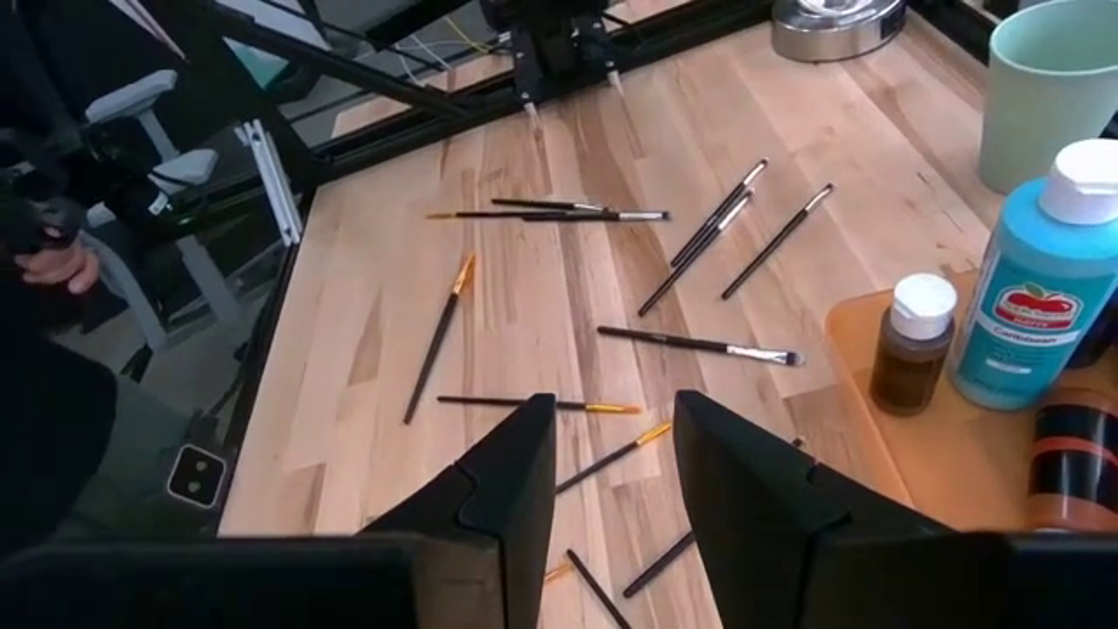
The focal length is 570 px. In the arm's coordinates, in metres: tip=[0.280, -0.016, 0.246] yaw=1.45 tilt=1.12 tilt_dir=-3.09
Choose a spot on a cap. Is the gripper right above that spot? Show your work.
Cap: at (1080, 189)
Where the gripper would land: below the image
Error right in the image ≈ 0.162 m
Error up in the image ≈ 0.119 m
Image right, in the arm's axes = (cos(yaw), sin(yaw)) = (cos(1.45), sin(1.45)) = (0.121, 0.993)
Image up, in the arm's axes = (-sin(yaw), cos(yaw)) = (-0.993, 0.121)
Move = error right * image right + error up * image up = 0.162 * (0.121, 0.993) + 0.119 * (-0.993, 0.121) = (-0.099, 0.175) m
New position = tip + move = (0.280, -0.016) + (-0.099, 0.175) = (0.181, 0.159) m
Distance to move = sqrt((-0.099)^2 + 0.175^2) = 0.201 m
Lined up (within 0.02 m)? 0.201 >= 0.02, so no
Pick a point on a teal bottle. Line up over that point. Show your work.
Teal bottle: at (1045, 285)
Where the gripper would land: below the image
Error right in the image ≈ 0.156 m
Error up in the image ≈ 0.112 m
Image right, in the arm's axes = (cos(yaw), sin(yaw)) = (cos(1.45), sin(1.45)) = (0.121, 0.993)
Image up, in the arm's axes = (-sin(yaw), cos(yaw)) = (-0.993, 0.121)
Move = error right * image right + error up * image up = 0.156 * (0.121, 0.993) + 0.112 * (-0.993, 0.121) = (-0.092, 0.168) m
New position = tip + move = (0.280, -0.016) + (-0.092, 0.168) = (0.188, 0.152) m
Distance to move = sqrt((-0.092)^2 + 0.168^2) = 0.192 m
Lined up to begin with (within 0.02 m)? 0.192 >= 0.02, so no
